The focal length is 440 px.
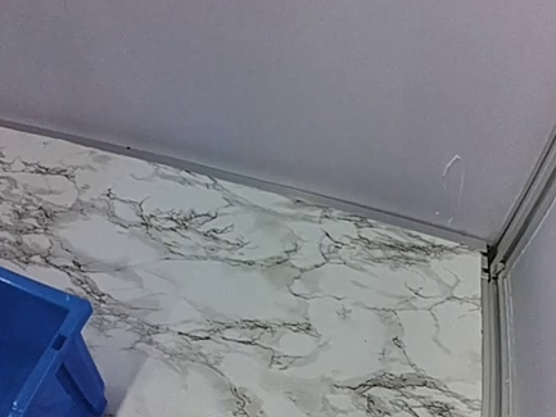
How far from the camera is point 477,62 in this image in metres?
0.406

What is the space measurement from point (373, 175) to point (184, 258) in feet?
0.806

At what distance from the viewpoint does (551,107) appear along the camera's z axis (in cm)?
40.5

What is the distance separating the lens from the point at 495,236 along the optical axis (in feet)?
1.728

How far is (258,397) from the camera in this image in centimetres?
35.0

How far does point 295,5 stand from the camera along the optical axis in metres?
0.429

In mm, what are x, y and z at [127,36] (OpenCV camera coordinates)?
(-189, -215, 506)

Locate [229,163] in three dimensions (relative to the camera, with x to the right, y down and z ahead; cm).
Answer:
(-6.6, -6.0, 59.4)

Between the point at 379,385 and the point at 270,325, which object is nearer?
the point at 379,385

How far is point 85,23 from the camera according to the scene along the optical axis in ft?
1.666

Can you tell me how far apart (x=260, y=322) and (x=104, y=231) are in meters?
0.209

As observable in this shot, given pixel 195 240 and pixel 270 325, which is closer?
pixel 270 325

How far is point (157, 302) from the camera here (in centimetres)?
41.4

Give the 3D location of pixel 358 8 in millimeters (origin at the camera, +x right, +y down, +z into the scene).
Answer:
(79, -203, 412)

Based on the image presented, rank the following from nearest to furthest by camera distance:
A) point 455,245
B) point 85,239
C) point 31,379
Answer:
1. point 31,379
2. point 85,239
3. point 455,245

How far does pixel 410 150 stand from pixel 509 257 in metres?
0.192

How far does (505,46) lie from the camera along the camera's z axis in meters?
0.385

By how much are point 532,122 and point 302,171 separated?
286 mm

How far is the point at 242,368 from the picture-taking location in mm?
369

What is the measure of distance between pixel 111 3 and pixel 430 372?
545 mm

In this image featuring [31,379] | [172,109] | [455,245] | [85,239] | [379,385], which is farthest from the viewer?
[172,109]

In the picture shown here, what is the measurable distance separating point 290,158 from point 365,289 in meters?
0.196
